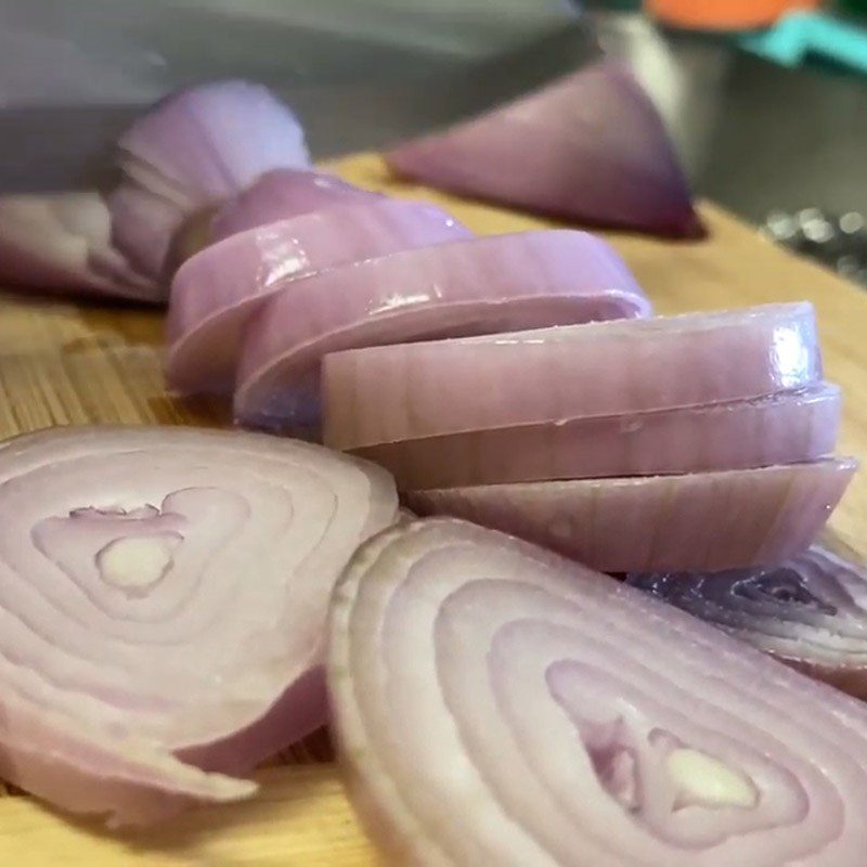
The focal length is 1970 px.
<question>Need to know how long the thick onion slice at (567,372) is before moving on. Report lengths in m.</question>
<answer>0.042 m</answer>
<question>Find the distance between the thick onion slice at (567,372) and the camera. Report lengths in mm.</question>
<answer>166 mm</answer>
